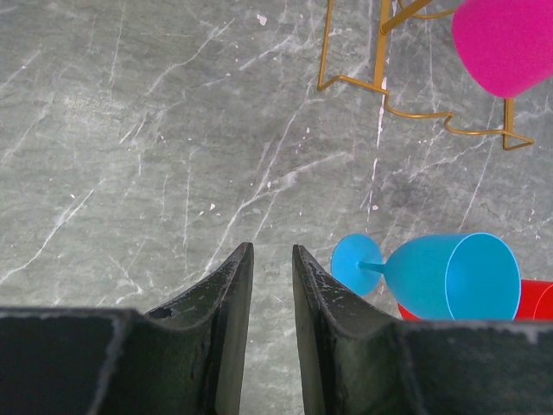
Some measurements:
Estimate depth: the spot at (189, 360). 5.3 centimetres
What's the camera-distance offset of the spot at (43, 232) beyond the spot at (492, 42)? 6.0 centimetres
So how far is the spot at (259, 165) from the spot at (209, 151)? 5.6 centimetres
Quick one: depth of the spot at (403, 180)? 44.6 centimetres
